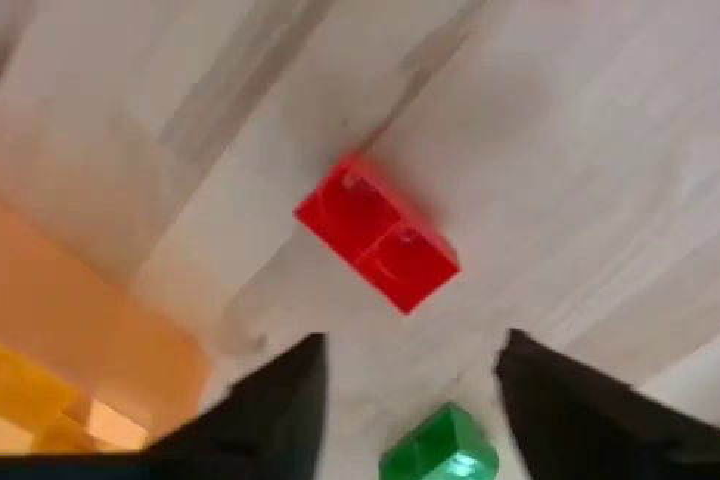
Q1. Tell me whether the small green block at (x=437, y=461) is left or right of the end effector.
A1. right

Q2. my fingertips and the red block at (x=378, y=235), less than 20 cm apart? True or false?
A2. true

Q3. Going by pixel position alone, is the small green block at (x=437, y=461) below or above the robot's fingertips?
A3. below

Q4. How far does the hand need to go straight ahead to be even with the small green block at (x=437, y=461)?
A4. around 0.092 m

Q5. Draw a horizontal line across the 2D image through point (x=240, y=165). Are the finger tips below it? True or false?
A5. true

